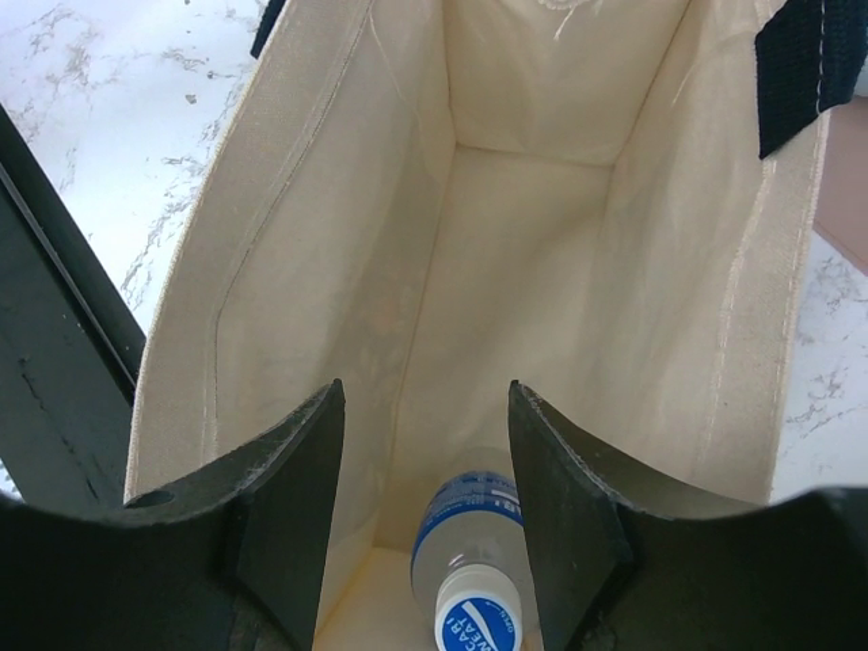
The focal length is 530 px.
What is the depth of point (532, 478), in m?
0.115
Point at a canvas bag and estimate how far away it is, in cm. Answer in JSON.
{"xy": [463, 197], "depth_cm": 39.7}
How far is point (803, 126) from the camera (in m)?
0.136
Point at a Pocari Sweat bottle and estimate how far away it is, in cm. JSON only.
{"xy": [471, 579], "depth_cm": 18.7}
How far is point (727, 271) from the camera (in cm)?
15.8
